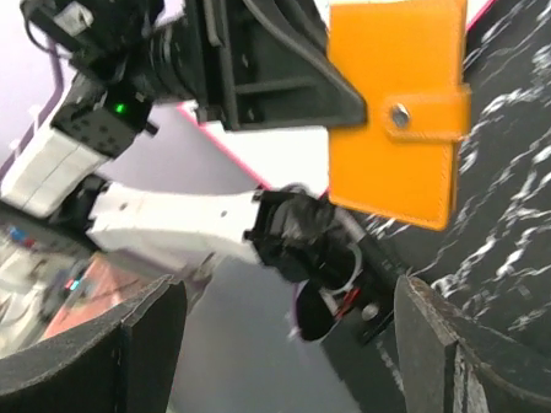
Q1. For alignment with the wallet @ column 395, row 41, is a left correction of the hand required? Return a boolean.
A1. False

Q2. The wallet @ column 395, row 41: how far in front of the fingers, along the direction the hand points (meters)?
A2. The wallet @ column 395, row 41: 0.136 m.

